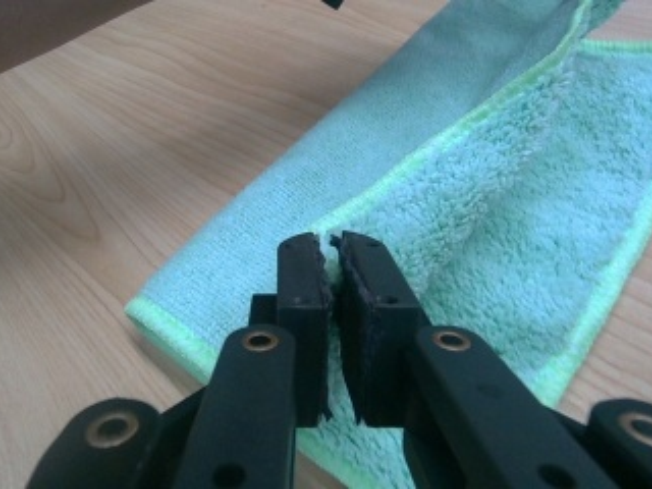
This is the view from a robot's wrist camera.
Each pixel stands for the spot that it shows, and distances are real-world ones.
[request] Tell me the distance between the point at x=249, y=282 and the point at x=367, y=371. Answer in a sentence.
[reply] The actual distance between the point at x=249, y=282 and the point at x=367, y=371 is close to 4 inches.
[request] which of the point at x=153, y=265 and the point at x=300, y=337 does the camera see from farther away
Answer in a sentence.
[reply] Of the point at x=153, y=265 and the point at x=300, y=337, the camera is farther from the point at x=153, y=265.
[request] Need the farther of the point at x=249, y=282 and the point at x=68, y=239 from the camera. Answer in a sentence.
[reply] Of the point at x=249, y=282 and the point at x=68, y=239, the one sitting further away is the point at x=68, y=239.
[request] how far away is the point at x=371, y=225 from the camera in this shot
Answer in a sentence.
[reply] Seen from the camera, the point at x=371, y=225 lies at a depth of 5 inches.
